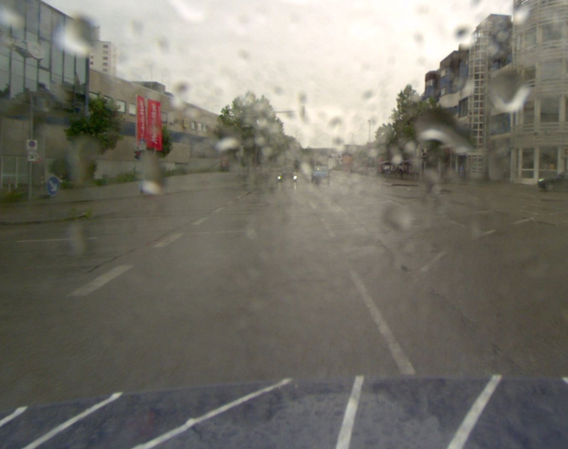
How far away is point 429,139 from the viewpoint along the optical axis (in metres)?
44.5

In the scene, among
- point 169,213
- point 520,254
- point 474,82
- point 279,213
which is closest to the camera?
point 520,254

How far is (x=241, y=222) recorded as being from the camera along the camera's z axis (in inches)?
488

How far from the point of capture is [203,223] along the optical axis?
40.9 ft

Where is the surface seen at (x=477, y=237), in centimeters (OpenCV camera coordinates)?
(462, 34, 907)

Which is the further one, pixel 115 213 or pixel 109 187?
pixel 109 187

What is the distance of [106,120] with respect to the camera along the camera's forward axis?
37.2m

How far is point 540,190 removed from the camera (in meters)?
25.9

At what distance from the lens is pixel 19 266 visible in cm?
793

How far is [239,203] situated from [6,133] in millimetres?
27314

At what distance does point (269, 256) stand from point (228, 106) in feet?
132

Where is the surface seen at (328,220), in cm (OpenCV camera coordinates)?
(143, -13, 1238)

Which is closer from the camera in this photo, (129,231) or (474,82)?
(129,231)

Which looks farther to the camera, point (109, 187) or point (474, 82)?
point (474, 82)

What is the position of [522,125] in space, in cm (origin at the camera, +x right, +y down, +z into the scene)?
(2011, -819, 3044)

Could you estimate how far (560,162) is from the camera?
93.5 feet

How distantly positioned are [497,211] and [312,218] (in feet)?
23.2

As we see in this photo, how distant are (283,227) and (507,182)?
1266 inches

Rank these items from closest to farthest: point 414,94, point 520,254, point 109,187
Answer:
1. point 520,254
2. point 109,187
3. point 414,94

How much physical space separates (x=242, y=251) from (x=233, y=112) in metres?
40.3

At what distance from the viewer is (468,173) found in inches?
1649

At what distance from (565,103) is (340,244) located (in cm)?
2964

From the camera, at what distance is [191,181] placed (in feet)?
115
